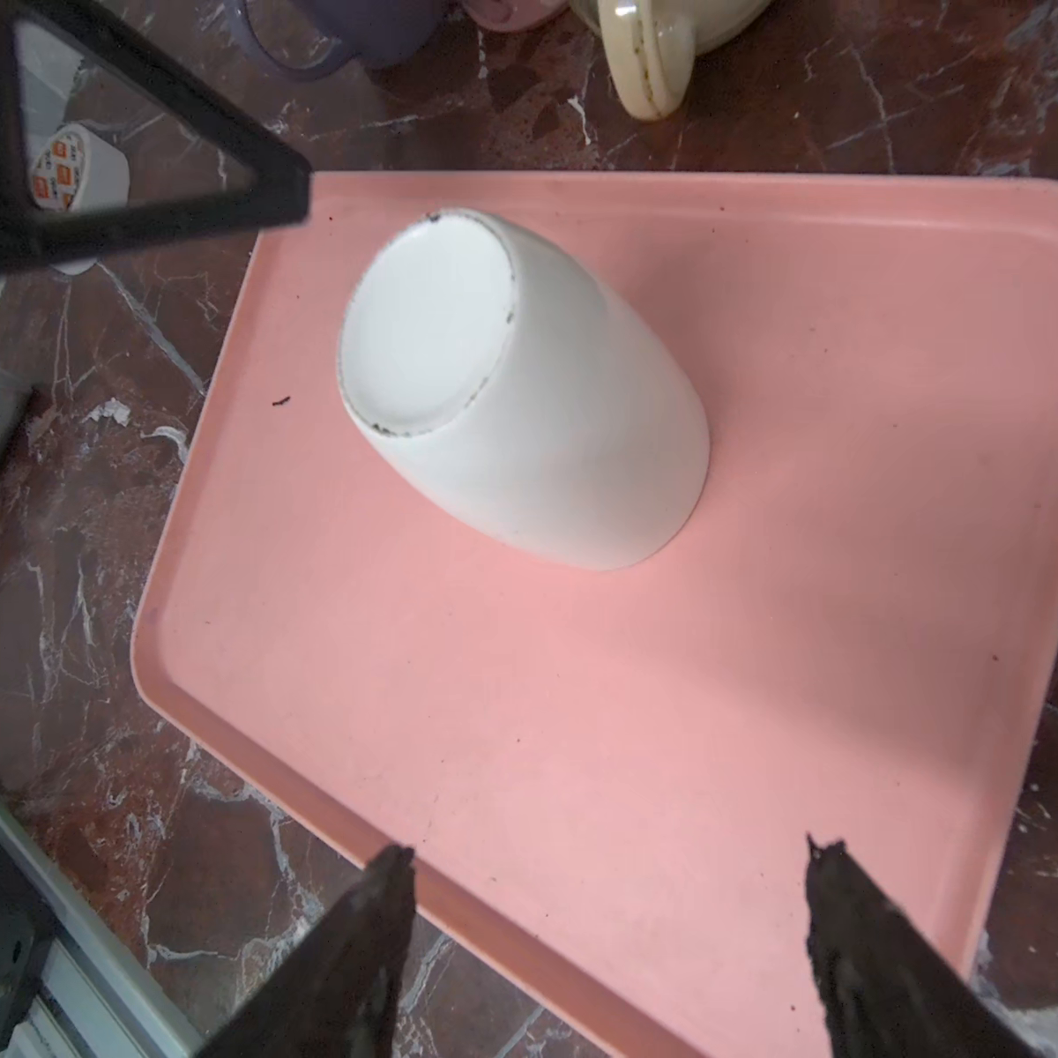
the pink tray at pixel column 604, row 736 width, estimated ... 27.2 centimeters
farther target (the white mug at pixel column 522, row 398, the purple mug at pixel column 369, row 34) ... the purple mug
the pink tray at pixel column 604, row 736 camera depth ... 21.0 centimeters
